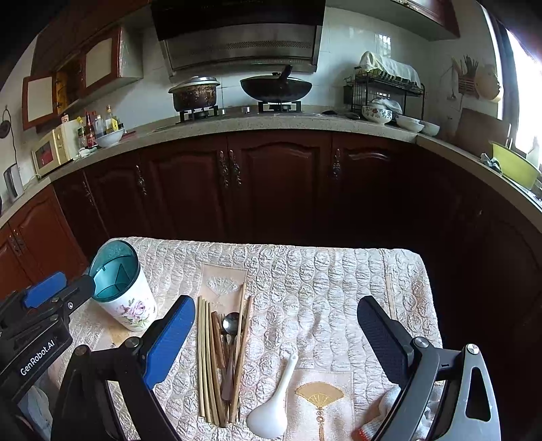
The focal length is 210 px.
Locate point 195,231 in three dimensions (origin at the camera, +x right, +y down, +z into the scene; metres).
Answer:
(-0.374, -0.048, 0.955)

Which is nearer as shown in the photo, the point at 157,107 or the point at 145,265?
the point at 145,265

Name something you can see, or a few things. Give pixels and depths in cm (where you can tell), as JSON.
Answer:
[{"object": "quilted cream cloth", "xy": [321, 288], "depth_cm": 38.8}, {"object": "white ceramic spoon", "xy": [274, 404], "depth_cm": 23.3}, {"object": "metal spoon", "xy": [231, 326], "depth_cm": 33.9}, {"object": "teal divided insert", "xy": [122, 288]}, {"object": "white glove", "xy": [389, 414]}, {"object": "pot", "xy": [194, 93], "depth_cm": 70.9}]

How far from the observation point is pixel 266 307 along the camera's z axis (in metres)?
0.378

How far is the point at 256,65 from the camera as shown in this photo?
90.6 cm

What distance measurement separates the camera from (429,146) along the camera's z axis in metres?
0.593

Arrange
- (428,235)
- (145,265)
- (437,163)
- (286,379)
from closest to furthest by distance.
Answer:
(286,379) < (145,265) < (437,163) < (428,235)

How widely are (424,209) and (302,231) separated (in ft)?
1.860

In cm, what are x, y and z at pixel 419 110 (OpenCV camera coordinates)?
(91.4, -81.8, 87.3)

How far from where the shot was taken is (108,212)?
860 mm

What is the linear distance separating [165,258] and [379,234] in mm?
965

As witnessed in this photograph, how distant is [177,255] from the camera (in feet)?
1.433

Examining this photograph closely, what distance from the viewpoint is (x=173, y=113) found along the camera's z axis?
1.057 metres

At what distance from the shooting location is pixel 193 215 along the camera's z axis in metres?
0.902

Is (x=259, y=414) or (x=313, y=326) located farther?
(x=313, y=326)

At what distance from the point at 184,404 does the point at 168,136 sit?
2.714ft

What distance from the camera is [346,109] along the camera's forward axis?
1.075 metres

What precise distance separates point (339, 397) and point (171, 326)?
0.933 feet
